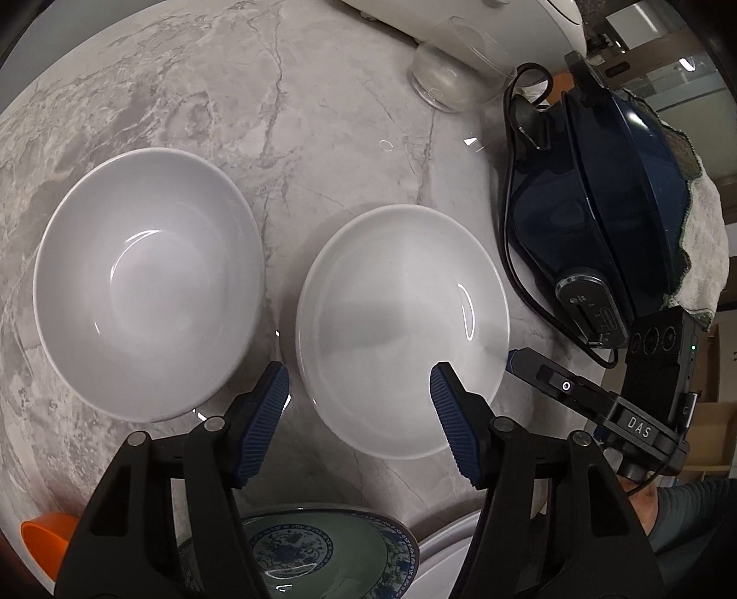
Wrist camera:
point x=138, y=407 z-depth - 8.1 centimetres
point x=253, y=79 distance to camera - 15.5 centimetres
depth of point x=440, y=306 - 19.4 centimetres
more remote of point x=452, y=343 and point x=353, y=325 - point x=452, y=343
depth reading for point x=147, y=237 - 12.3 centimetres
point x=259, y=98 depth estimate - 15.7 centimetres
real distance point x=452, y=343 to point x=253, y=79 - 24.9 centimetres
